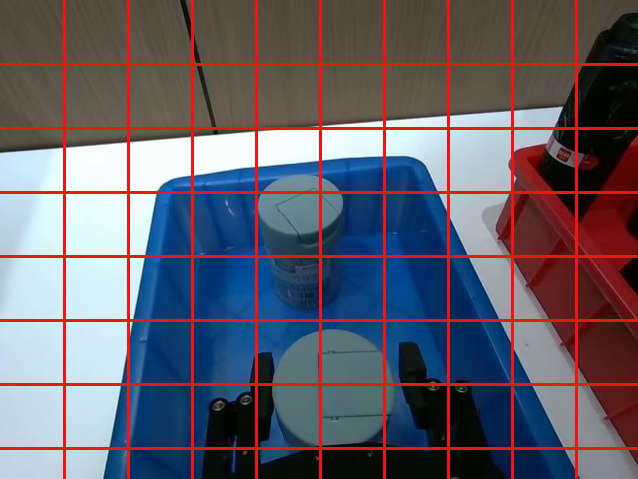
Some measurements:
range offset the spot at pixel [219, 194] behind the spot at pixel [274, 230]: 2.0 inches
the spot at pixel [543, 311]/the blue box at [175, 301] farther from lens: the spot at pixel [543, 311]
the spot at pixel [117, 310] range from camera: 10.7 inches
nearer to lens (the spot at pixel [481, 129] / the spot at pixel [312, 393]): the spot at pixel [312, 393]
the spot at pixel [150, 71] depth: 14.0 inches
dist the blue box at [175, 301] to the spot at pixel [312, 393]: 4.1 inches
